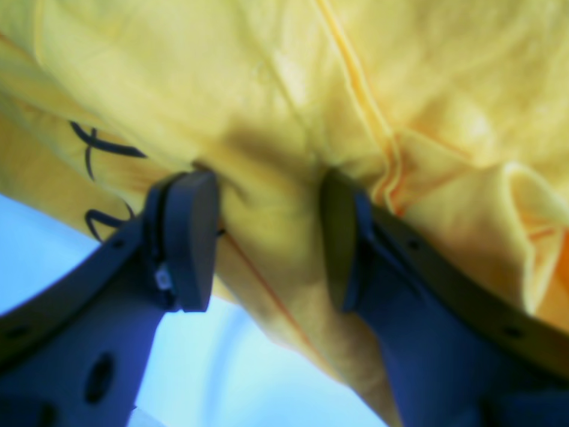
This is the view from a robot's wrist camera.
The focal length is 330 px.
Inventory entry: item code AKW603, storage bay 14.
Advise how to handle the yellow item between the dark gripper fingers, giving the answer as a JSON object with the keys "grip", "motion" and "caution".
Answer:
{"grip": "pinch the gathered folds firmly", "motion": "lift slowly and let it hang before spreading it out", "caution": "avoid tugging on the seam"}
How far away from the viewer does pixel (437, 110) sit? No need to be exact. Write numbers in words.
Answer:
eleven centimetres
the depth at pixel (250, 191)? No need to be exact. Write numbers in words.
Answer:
twelve centimetres
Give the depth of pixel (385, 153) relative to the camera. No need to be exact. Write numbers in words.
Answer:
eleven centimetres
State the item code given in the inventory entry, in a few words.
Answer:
Item code AKW603
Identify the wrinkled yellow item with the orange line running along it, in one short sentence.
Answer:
It is a piece of yellow fabric, possibly a garment, with an orange seam.
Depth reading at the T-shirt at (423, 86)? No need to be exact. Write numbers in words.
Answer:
eleven centimetres
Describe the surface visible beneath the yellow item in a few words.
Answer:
A plain, pale bluish-white surface.
